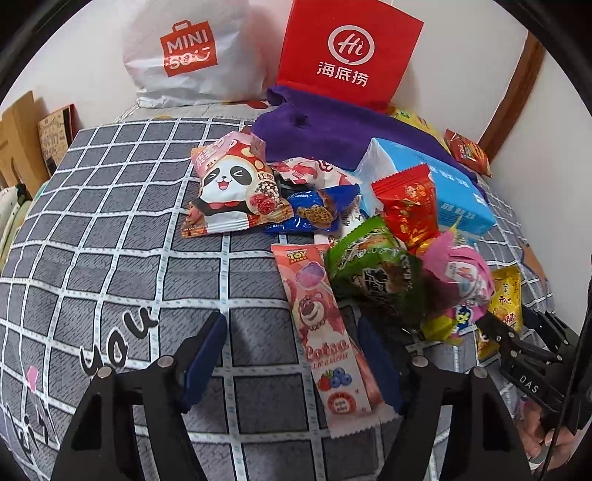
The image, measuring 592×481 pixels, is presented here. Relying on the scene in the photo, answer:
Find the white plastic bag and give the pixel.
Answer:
(192,56)

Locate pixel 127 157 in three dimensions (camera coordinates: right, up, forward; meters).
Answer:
(-0.186, 0.112, 0.189)

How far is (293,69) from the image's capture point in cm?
30.3

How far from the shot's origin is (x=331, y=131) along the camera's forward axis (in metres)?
0.302

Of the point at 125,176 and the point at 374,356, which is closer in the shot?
the point at 374,356

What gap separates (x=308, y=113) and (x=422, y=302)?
1.153ft

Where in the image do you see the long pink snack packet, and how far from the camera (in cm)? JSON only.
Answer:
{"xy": [326, 333], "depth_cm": 11.5}

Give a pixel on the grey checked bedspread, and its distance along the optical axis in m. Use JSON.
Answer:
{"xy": [111, 259], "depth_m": 0.126}

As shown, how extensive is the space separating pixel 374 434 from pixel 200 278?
145 millimetres

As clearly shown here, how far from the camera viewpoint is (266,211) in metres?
0.145

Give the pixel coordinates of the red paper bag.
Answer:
(348, 52)

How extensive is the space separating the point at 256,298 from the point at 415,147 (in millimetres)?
427

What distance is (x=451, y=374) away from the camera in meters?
0.061

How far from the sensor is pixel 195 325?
0.116 m

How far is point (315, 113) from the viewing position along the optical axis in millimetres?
334

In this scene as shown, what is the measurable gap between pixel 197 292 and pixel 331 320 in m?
0.080

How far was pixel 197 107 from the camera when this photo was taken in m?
0.297

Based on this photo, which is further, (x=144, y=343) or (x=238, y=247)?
(x=238, y=247)

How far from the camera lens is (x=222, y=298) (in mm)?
130

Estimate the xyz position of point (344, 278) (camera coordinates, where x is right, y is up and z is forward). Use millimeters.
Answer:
(31, -12, 131)

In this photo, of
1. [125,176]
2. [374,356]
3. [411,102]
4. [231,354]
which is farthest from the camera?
[411,102]
